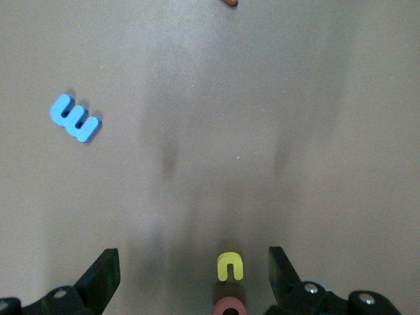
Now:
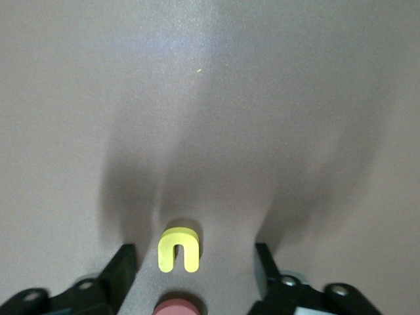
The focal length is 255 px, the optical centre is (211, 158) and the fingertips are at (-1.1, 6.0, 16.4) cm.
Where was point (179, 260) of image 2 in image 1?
[231, 273]
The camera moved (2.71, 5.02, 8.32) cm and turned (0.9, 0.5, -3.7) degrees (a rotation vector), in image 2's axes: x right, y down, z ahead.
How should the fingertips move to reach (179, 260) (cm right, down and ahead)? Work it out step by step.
Match in image 1: (231, 273)
Lens distortion: small
Without the rotation = (231, 273) rotated by (-0.9, -0.5, 3.7) degrees = (221, 279)
Shift in x = 221 - 179 = 42 px
Pixels from centre = 221 - 211 = 10 px
Depth = (focal length * move right - pixels from centre * move ahead) / shift = (255 * 2.71 - 10 * 8.32) / 42 = (691.05 - 83.2) / 42 = 607.85 / 42 = 14.5 cm
Right of the camera = (x - centre x) * depth / focal length = (179 - 211) * 14.5 / 255 = -1.8 cm
Down from the camera = (y - centre y) * depth / focal length = (260 - 158) * 14.5 / 255 = 5.8 cm
Offset = (right, down, depth) - fingertips = (-1.8, 5.8, 14.5) - (-1.1, 6.0, 16.4) = (-0.7, -0.2, -1.9) cm
If I closed now, would that point be between the fingertips? yes
